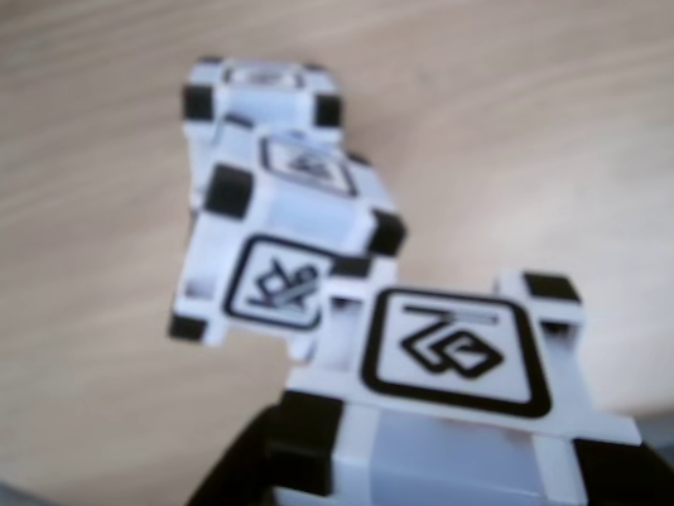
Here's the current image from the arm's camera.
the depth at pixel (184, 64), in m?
0.153 m.

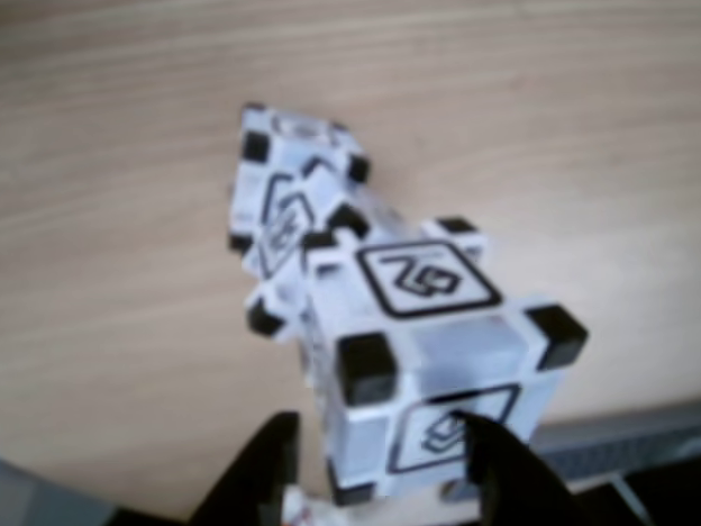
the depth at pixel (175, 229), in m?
0.186 m.

